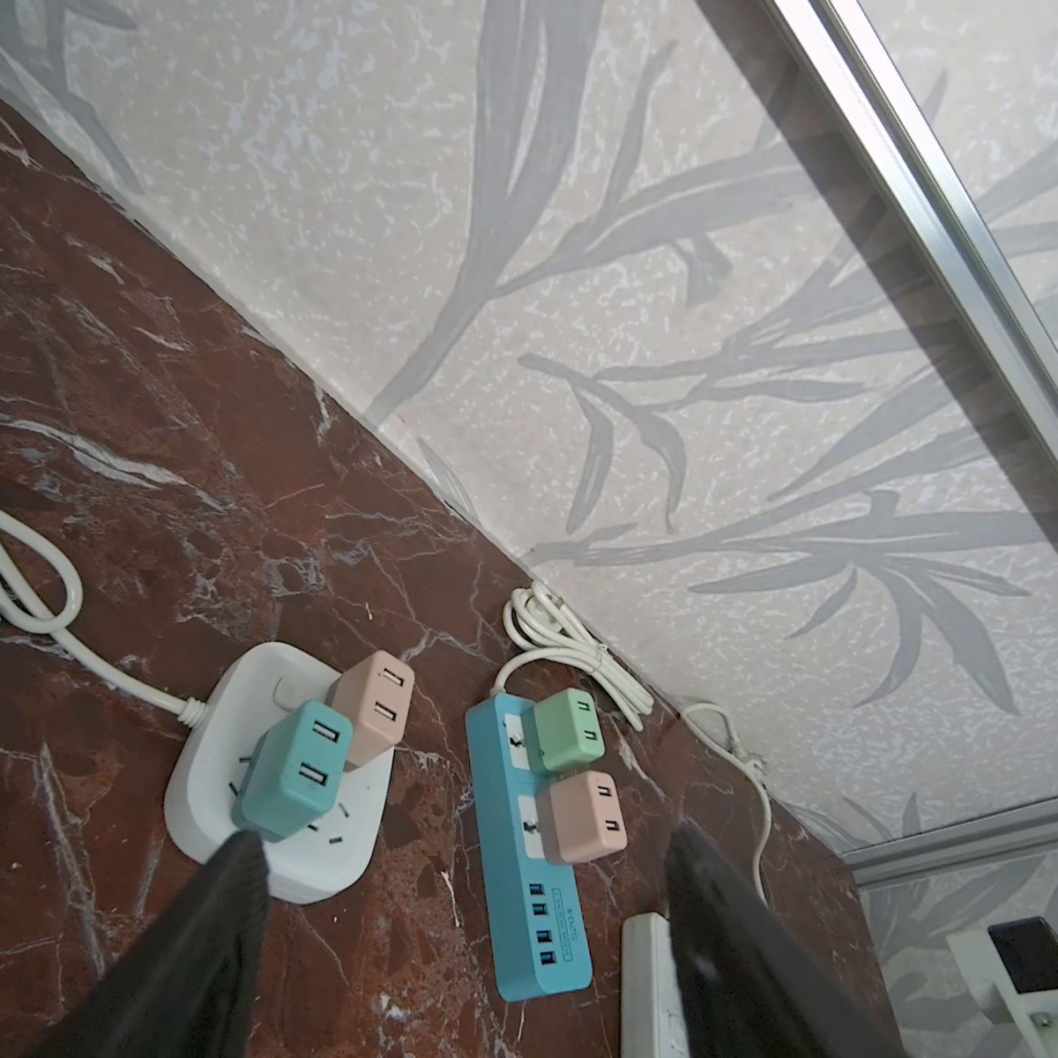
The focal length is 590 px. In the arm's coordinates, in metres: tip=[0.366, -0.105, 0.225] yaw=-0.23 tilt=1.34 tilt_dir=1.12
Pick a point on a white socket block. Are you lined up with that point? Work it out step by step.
White socket block: at (279, 677)
Where the gripper would land if lowered vertically: (37, 1036)
Offset right in the picture ≈ 0.043 m
Offset up in the picture ≈ 0.134 m
Picture right, in the arm's axes = (cos(yaw), sin(yaw)) = (cos(-0.23), sin(-0.23)) = (0.974, -0.228)
Picture up, in the arm's axes = (-sin(yaw), cos(yaw)) = (0.228, 0.974)
Move = offset right · picture right + offset up · picture up = 0.043 · (0.974, -0.228) + 0.134 · (0.228, 0.974) = (0.072, 0.121) m
Target = tip + move = (0.366, -0.105) + (0.072, 0.121) = (0.438, 0.016) m
Length of the move = √(0.072² + 0.121²) = 0.141 m
Lined up (within 0.02 m)? 0.141 ≥ 0.02, so no
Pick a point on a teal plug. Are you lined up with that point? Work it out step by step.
Teal plug: at (296, 765)
Where the gripper would land if lowered vertically: (37, 1036)
Offset right in the picture ≈ 0.039 m
Offset up in the picture ≈ 0.075 m
Picture right, in the arm's axes = (cos(yaw), sin(yaw)) = (cos(-0.23), sin(-0.23)) = (0.974, -0.228)
Picture up, in the arm's axes = (-sin(yaw), cos(yaw)) = (0.228, 0.974)
Move = offset right · picture right + offset up · picture up = 0.039 · (0.974, -0.228) + 0.075 · (0.228, 0.974) = (0.055, 0.064) m
Target = tip + move = (0.366, -0.105) + (0.055, 0.064) = (0.421, -0.041) m
Length of the move = √(0.055² + 0.064²) = 0.084 m
Lined up (within 0.02 m)? 0.084 ≥ 0.02, so no
